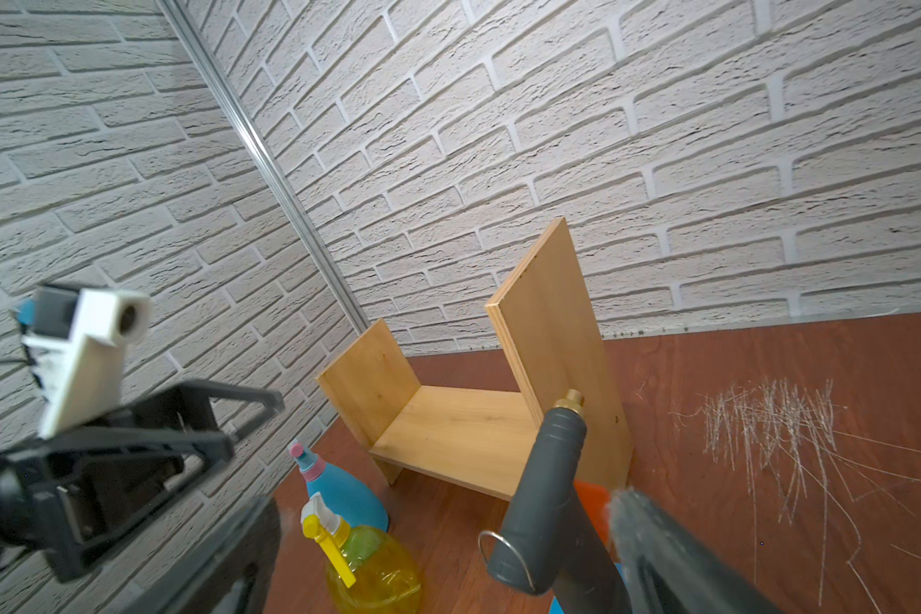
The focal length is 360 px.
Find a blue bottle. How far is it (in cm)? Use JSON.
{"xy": [349, 498], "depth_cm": 49.3}
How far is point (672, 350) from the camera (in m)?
0.56
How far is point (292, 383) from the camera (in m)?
0.90
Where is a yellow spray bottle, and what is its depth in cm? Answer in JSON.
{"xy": [374, 586], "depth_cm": 38.8}
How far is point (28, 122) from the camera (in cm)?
62.2
